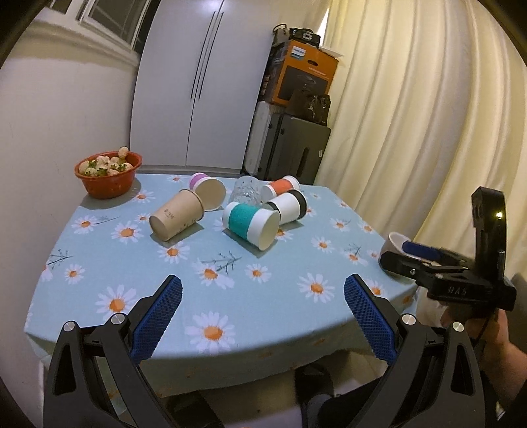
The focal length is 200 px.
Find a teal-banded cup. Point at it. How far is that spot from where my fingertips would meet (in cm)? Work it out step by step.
Where the fingertips would meet: at (264, 273), depth ≈ 13.1 cm
Teal-banded cup: at (255, 225), depth ≈ 33.9 cm
Forward = object depth − fingertip depth = 33.9 − 13.1 = 20.8 cm
Right of the fingertips ≈ -1.5 cm
Down from the fingertips ≈ -2.7 cm
Straight-line distance = √(forward² + right² + down²) = √(20.8² + (-1.5)² + (-2.7)²) = 21.0 cm
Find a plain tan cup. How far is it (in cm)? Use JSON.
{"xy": [183, 210], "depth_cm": 32.9}
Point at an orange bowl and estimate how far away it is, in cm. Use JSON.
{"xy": [108, 186], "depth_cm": 34.2}
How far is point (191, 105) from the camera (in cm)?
132.9
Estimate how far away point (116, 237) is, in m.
0.292
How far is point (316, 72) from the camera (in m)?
1.183
